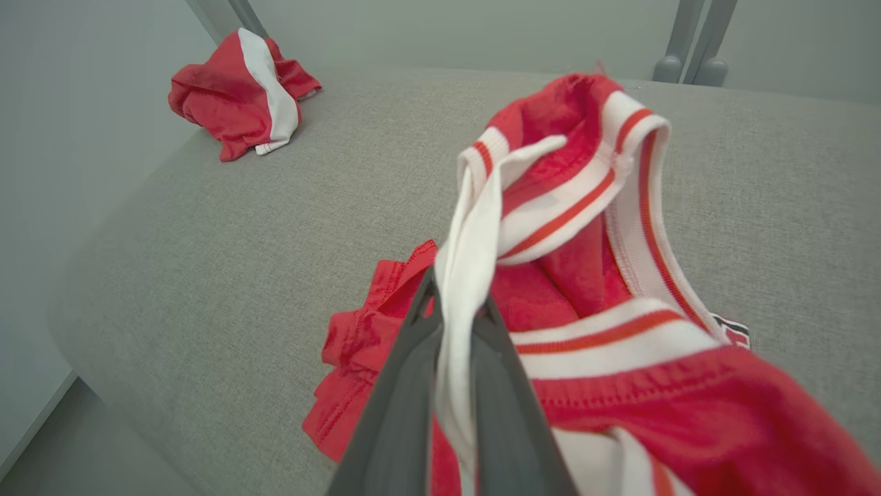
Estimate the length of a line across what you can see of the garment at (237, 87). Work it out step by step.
Actual span ≈ 13.1 cm
Edge pixels: (209, 58), (288, 140)
Apparent span = √((288 - 209)² + (140 - 58)²) = 114 px
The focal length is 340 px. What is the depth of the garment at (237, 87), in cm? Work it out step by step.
Distance from the camera = focal length × actual span / apparent span = 340 × 13.1 / 114 = 39.1 cm
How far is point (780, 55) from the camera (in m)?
0.49
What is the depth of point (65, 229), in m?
0.62
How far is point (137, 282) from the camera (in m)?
0.34
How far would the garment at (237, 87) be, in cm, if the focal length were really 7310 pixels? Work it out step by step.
Distance from the camera = focal length × actual span / apparent span = 7310 × 13.1 / 114 = 840.0 cm
